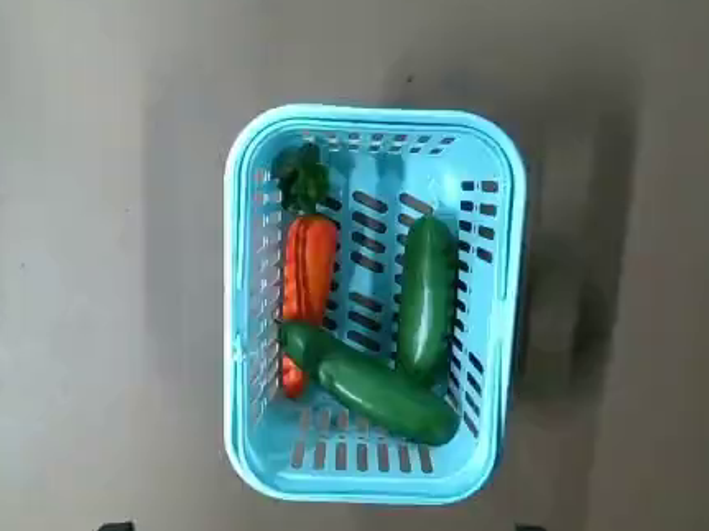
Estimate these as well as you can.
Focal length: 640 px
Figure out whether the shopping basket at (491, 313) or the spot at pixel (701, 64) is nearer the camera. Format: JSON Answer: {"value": "shopping basket at (491, 313)"}
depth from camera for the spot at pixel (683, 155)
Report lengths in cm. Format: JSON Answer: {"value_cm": 56.7}
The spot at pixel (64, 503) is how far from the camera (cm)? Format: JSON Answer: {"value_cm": 61.2}
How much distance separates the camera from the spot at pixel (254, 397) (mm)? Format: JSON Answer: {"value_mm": 481}
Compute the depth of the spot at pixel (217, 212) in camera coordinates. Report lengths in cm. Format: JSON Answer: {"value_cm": 57.5}
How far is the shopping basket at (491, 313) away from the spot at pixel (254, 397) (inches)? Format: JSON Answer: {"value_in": 7.4}
